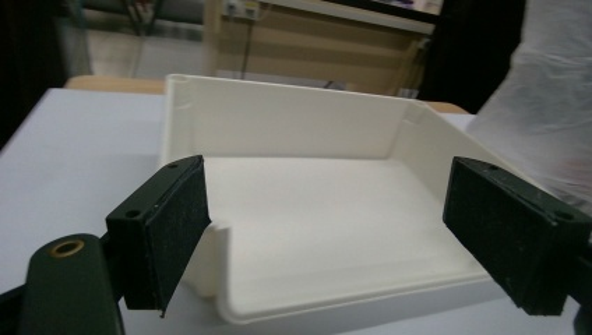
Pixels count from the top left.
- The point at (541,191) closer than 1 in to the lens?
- nope
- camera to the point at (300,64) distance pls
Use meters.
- Estimated at 1.678 m.
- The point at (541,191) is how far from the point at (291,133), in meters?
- I get 0.277 m.
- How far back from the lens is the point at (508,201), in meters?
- Close to 0.076 m.
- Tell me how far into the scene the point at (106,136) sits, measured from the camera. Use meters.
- 0.320 m or so.
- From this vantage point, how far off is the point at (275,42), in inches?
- Its depth is about 61.5 in.
